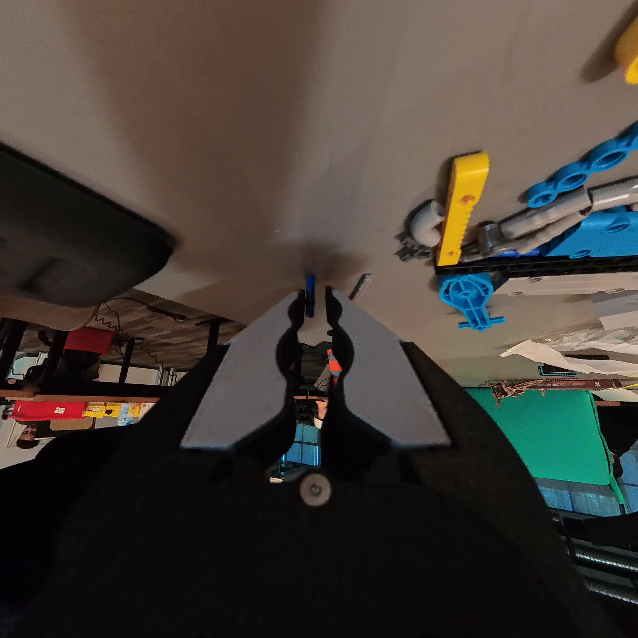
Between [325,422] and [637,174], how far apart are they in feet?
0.485

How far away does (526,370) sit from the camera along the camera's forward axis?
0.524 meters

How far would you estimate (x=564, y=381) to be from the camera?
0.673 m

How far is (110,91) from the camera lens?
6.4 cm

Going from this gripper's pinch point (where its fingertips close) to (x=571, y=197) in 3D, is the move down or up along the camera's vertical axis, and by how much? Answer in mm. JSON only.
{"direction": "up", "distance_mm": 24}

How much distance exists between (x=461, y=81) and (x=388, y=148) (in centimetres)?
2.1

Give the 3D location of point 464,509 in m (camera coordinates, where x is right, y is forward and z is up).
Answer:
(0.026, 0.049, -0.035)

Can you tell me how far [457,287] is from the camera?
0.493 ft

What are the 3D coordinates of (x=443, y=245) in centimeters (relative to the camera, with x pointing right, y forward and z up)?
(5.0, 10.7, 3.0)

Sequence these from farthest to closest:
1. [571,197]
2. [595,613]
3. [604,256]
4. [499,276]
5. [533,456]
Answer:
[533,456]
[499,276]
[604,256]
[571,197]
[595,613]

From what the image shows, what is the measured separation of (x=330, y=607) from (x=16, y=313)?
0.430 metres

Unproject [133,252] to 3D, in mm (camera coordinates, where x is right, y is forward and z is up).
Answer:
(-73, 105, 26)

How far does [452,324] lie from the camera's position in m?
0.232

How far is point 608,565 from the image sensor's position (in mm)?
3743

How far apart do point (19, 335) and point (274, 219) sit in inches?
76.60

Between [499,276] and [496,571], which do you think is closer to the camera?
[496,571]

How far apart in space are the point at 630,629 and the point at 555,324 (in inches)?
218.87

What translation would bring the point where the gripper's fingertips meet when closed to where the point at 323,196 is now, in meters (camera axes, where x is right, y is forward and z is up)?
(0.002, -0.058, 0.028)

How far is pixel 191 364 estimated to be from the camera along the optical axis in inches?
168.88

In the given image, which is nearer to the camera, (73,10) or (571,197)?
(73,10)

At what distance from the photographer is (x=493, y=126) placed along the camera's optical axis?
0.227 feet

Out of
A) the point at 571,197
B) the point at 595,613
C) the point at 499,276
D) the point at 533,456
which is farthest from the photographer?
the point at 533,456

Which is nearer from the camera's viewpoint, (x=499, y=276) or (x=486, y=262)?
(x=486, y=262)

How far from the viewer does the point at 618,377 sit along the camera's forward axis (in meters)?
0.613

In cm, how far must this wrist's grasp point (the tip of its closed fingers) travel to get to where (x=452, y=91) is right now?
10.3

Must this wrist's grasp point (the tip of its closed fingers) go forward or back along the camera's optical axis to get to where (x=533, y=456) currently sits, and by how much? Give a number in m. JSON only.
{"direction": "forward", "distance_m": 0.663}

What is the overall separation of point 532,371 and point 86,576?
0.683m
